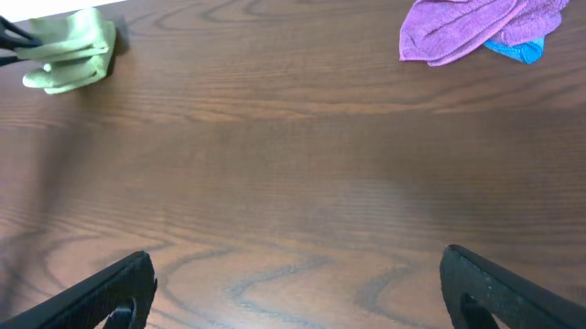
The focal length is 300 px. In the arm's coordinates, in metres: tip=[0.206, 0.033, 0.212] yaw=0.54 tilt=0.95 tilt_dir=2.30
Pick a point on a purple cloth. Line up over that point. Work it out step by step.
Purple cloth: pixel (449, 26)
Where the gripper would land: (351, 305)
Gap right in the image ≈ 0.150 m
Gap up in the image ≈ 0.302 m
Image right, in the arm's axes = (cos(yaw), sin(yaw)) = (cos(0.54), sin(0.54)) = (0.858, 0.514)
Image up, in the arm's axes = (-sin(yaw), cos(yaw)) = (-0.514, 0.858)
Move = gap right · image right + gap up · image up = 0.150 · (0.858, 0.514) + 0.302 · (-0.514, 0.858) = (-0.027, 0.336) m
New position = tip + move = (0.206, 0.033) + (-0.027, 0.336) = (0.179, 0.369) m
Distance to move = √((-0.027)² + 0.336²) = 0.337 m
Lined up already (within 0.02 m)? 0.337 ≥ 0.02, so no
